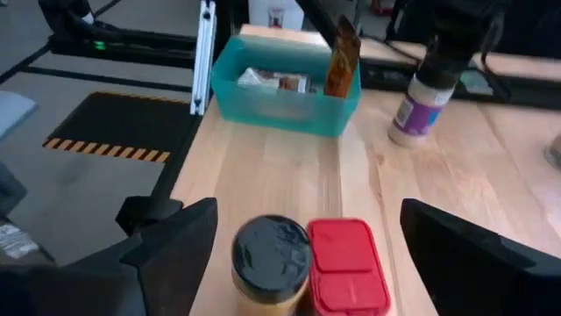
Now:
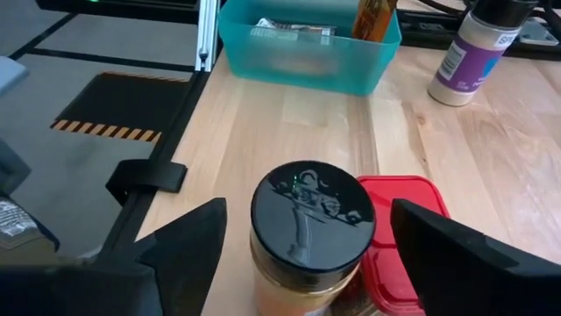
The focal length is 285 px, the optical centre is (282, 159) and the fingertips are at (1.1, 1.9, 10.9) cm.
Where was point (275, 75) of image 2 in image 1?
[259, 119]
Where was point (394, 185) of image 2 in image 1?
[339, 226]
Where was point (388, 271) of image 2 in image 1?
[328, 290]
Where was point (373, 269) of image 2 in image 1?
[317, 288]
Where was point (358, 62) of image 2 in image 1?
[327, 113]
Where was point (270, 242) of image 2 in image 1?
[242, 271]
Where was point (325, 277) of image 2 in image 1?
[279, 295]
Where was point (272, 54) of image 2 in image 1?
[256, 104]
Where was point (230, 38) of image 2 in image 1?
[220, 91]
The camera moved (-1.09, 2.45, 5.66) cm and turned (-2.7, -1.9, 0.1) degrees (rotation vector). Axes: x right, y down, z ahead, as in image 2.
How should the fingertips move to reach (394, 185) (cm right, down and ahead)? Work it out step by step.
Match in image 1: (339, 226)
Lens distortion: small
Corrected for the turn = (339, 226) rotated by (2.7, 1.9, -0.1) degrees = (348, 212)
Shift in x = 348 − 394 = -46 px
Pixels from centre = 348 − 282 = 66 px
Depth = (focal length × move right − pixels from centre × move ahead) ÷ shift = (285 × (-1.09) − 66 × 5.66) ÷ (-46) = (-310.65 − 373.56) ÷ (-46) = -684.21 ÷ (-46) = 14.9 cm
Right of the camera = (x − centre x) × depth ÷ focal length = (394 − 282) × 14.9 ÷ 285 = 5.9 cm
Down from the camera = (y − centre y) × depth ÷ focal length = (185 − 159) × 14.9 ÷ 285 = 1.4 cm
Offset = (right, down, depth) − fingertips = (5.9, 1.4, 14.9) − (1.1, 1.9, 10.9) = (4.8, -0.5, 4.0) cm
Between the fingers? no
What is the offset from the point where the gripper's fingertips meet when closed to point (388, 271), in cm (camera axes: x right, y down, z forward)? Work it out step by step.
Match in image 1: (328, 290)
Lens distortion: small
Corrected for the turn = (328, 290) rotated by (2.7, 1.9, -0.1) degrees = (337, 275)
Shift in x = 337 − 388 = -51 px
Pixels from centre = 337 − 282 = 55 px
Depth = (focal length × move right − pixels from centre × move ahead) ÷ shift = (285 × (-1.09) − 55 × 5.66) ÷ (-51) = (-310.65 − 311.3) ÷ (-51) = -621.95 ÷ (-51) = 12.2 cm
Right of the camera = (x − centre x) × depth ÷ focal length = (388 − 282) × 12.2 ÷ 285 = 4.5 cm
Down from the camera = (y − centre y) × depth ÷ focal length = (271 − 159) × 12.2 ÷ 285 = 4.8 cm
Offset = (right, down, depth) − fingertips = (4.5, 4.8, 12.2) − (1.1, 1.9, 10.9) = (3.4, 2.9, 1.3) cm
Between the fingers? no
